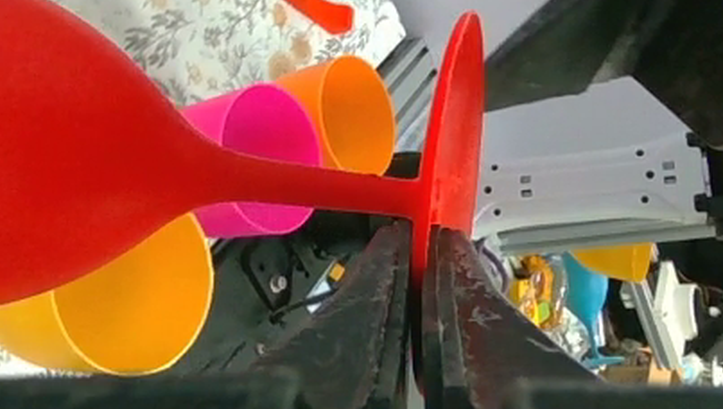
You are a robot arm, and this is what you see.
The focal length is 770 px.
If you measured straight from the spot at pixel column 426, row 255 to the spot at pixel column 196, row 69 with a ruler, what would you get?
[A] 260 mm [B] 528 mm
B

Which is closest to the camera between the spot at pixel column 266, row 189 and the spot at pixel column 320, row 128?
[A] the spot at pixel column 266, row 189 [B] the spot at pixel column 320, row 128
A

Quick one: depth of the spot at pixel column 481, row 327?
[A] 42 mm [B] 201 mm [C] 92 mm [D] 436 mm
C

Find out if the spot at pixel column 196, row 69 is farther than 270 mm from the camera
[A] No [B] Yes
B

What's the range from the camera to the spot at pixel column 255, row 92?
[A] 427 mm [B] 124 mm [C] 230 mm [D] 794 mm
A

